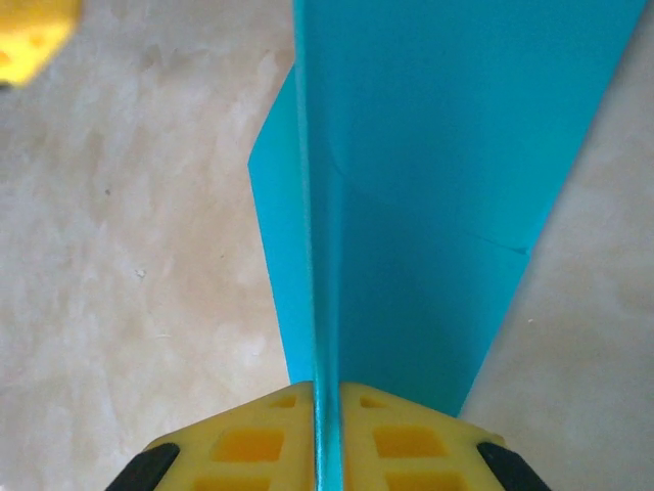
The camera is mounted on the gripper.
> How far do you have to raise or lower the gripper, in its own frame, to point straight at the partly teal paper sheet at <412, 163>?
Move 1.9 in up.
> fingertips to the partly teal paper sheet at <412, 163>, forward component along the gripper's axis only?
It's 1.3 in.
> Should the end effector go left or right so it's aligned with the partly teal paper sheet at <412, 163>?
I'm going with right.
